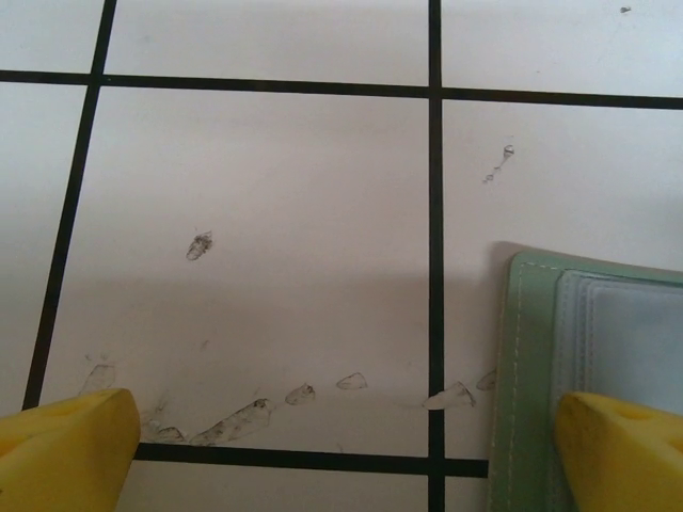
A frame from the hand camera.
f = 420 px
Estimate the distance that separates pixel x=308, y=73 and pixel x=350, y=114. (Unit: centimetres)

1.8

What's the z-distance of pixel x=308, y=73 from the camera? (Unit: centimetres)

12.3

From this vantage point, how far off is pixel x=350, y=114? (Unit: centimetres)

12.0

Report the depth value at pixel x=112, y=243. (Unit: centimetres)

11.2

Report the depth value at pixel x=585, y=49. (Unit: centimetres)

12.5

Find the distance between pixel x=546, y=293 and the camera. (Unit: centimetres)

10.9

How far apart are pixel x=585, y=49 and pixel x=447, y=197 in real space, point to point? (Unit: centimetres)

6.4

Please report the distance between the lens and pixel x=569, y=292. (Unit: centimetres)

10.8

